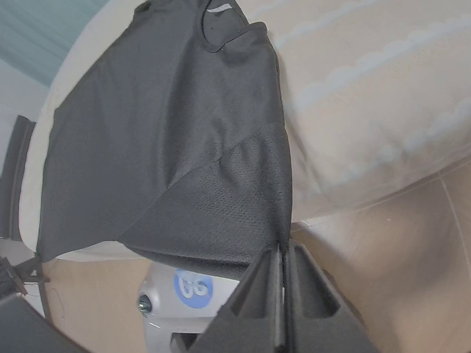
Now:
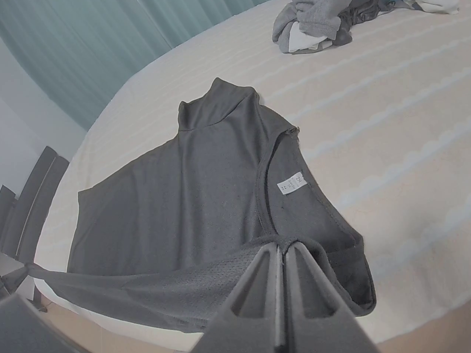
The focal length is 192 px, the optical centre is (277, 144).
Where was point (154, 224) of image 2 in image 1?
[108, 116]
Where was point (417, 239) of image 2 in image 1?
[351, 65]
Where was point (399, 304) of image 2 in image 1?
[336, 133]
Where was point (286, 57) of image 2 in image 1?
out of view
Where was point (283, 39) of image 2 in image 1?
out of view
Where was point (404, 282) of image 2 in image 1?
[339, 107]
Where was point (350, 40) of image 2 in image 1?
out of view
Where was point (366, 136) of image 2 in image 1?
out of view
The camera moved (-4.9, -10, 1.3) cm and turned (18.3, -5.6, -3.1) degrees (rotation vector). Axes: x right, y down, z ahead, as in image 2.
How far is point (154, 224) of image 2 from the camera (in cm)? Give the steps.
Same point in image 1: (108, 116)
Lens distortion: too large to triangulate
Depth by eye ≈ 25.6 cm
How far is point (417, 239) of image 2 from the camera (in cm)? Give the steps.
Same point in image 1: (351, 65)
Lens distortion: too large to triangulate
Depth by eye ≈ 14.2 cm
